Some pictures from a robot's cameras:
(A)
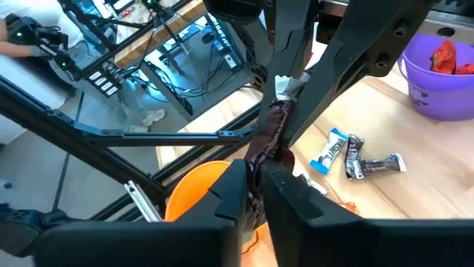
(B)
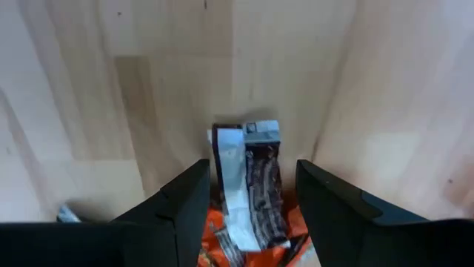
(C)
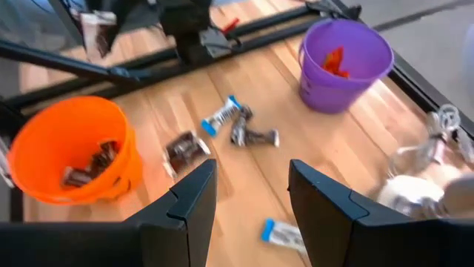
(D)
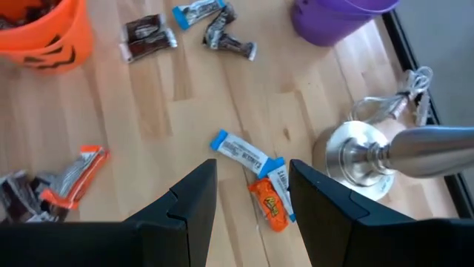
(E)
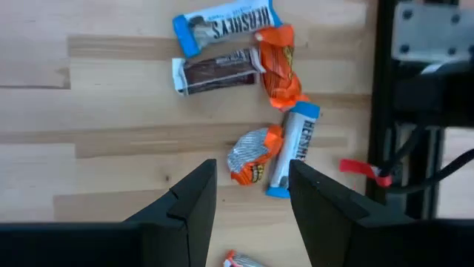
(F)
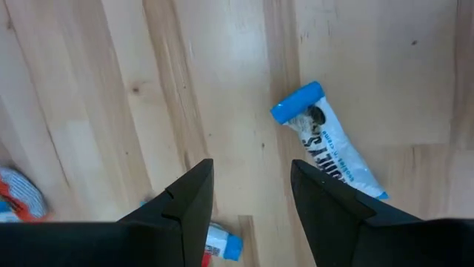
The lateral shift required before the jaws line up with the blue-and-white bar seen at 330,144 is 0.047 m to the right.
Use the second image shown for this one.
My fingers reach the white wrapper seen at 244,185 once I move 0.007 m to the left, 0.001 m down and 0.008 m back.
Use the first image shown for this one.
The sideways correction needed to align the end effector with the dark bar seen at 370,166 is 0.205 m to the right.
